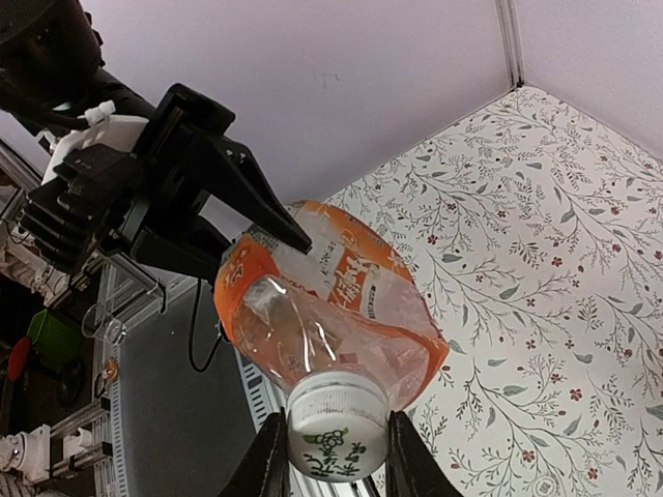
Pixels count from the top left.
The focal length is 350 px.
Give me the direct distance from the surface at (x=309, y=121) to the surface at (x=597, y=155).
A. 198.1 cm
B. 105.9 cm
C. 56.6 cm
C. 56.6 cm
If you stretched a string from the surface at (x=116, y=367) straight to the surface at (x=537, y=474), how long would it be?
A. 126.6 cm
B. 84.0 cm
B. 84.0 cm
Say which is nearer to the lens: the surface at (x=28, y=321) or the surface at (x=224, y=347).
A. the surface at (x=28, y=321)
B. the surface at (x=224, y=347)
B. the surface at (x=224, y=347)
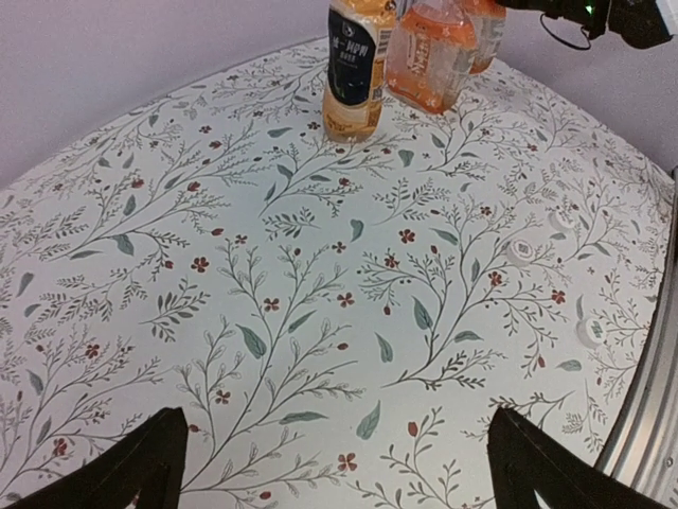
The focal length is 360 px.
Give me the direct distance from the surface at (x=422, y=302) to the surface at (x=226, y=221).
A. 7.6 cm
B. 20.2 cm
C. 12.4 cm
B. 20.2 cm
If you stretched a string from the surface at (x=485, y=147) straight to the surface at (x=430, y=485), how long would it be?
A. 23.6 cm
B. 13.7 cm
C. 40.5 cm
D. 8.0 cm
C. 40.5 cm
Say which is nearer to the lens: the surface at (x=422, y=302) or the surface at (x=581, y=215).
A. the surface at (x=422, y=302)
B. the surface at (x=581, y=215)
A. the surface at (x=422, y=302)
